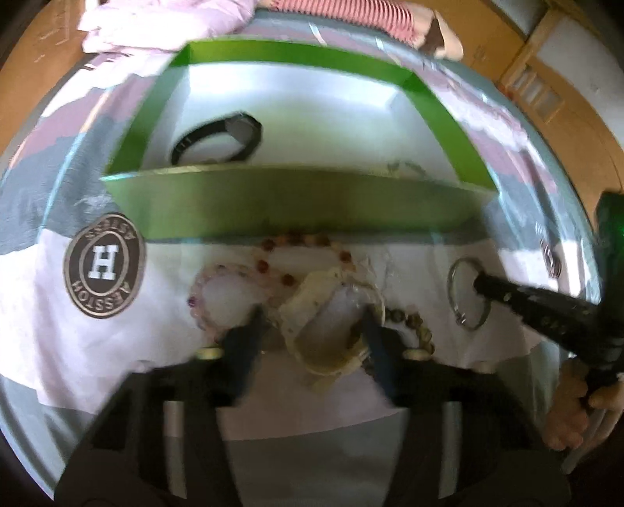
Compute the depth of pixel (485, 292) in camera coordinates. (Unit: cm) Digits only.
16.5

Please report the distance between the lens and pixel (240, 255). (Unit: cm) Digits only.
15.7

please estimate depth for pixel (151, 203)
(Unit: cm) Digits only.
10.4

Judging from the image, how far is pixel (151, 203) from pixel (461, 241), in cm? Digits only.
26.3

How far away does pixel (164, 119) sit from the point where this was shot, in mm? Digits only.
148

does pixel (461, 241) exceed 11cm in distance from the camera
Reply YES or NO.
YES.

